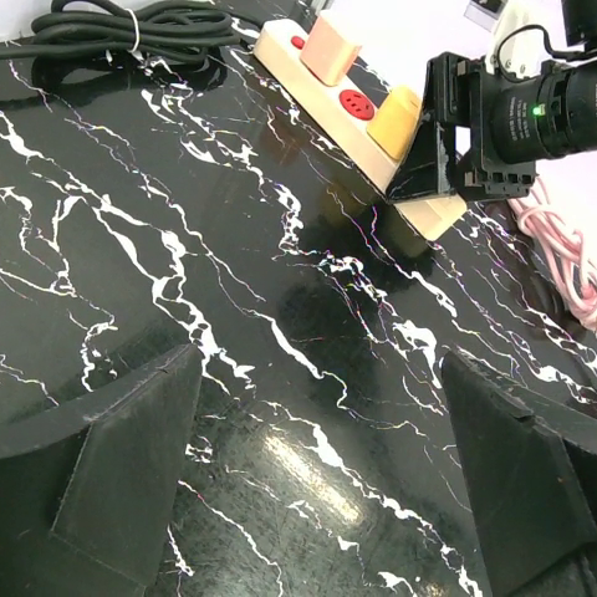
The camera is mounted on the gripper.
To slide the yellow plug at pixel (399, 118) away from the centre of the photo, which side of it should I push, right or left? left
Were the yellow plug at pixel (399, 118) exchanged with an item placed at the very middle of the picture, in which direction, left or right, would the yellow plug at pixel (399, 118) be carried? left
